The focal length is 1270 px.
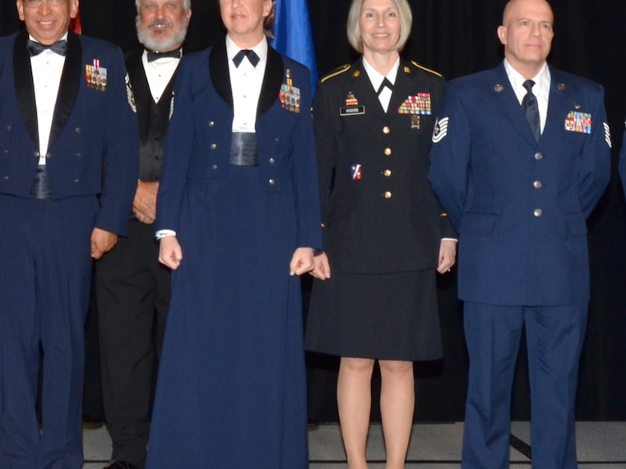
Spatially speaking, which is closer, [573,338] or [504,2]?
[573,338]

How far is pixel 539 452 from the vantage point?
3779 millimetres

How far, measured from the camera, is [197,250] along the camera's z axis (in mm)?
3675

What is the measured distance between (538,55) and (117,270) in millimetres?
1712

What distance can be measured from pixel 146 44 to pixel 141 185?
518 millimetres

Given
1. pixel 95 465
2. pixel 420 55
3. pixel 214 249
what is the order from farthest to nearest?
pixel 420 55
pixel 95 465
pixel 214 249

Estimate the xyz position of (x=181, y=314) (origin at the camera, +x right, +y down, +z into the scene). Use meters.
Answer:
(-0.39, 0.23, 3.69)

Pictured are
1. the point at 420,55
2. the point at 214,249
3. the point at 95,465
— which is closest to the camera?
the point at 214,249

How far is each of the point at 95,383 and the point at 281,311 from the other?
2.29 m

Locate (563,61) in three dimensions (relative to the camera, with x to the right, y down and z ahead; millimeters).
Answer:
(1167, -815, 6020)

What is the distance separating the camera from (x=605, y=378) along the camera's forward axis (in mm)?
6039

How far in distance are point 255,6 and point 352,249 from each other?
77 centimetres

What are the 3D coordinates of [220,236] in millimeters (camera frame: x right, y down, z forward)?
(-267, 7, 3657)

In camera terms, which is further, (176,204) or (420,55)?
(420,55)

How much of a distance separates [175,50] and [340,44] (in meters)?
1.44

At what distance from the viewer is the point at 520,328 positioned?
12.5ft

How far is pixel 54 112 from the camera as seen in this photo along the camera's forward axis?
394cm

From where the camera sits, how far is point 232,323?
12.0 feet

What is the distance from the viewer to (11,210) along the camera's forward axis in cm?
395

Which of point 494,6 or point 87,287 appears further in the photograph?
point 494,6

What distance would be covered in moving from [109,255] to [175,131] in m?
1.00

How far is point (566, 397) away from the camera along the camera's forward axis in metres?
3.77

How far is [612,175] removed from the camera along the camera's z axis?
20.0ft
